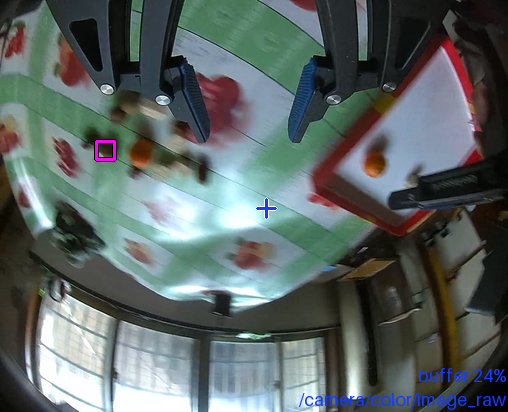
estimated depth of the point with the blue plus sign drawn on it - 30.4cm.
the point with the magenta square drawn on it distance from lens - 20.6cm.
